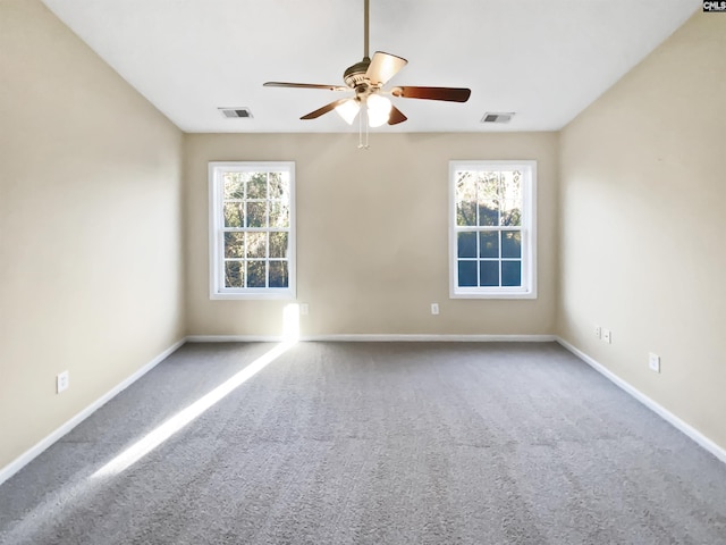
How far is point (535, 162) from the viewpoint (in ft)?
13.8

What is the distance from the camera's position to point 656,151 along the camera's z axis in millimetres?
2551

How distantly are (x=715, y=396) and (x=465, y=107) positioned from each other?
9.76 ft

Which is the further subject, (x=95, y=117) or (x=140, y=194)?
(x=140, y=194)

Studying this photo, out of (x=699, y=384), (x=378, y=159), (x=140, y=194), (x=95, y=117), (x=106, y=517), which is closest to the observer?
(x=106, y=517)

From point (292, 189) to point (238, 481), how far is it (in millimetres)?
3209

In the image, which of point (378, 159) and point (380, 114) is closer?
point (380, 114)

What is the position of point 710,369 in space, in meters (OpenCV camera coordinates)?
(2.07, 0.58, 2.11)

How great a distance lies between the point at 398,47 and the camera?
8.39 feet

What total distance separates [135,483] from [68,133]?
2.19 metres

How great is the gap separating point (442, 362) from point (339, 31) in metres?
2.95

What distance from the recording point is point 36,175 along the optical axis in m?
2.06

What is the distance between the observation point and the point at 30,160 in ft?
6.59

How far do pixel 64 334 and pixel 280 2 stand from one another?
8.18ft

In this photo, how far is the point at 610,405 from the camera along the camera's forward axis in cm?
263

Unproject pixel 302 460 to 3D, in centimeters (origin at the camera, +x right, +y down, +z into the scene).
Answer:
(-34, 104, 197)

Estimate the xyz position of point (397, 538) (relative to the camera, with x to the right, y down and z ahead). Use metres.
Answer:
(0.14, 1.08, 1.45)

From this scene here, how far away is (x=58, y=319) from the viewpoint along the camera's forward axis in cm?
225

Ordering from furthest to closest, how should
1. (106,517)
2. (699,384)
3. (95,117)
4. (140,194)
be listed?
(140,194)
(95,117)
(699,384)
(106,517)

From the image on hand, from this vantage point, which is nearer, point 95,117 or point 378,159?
point 95,117

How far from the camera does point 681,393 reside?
233 centimetres

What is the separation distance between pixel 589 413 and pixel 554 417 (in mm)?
283

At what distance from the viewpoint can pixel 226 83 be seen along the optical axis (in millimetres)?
3047
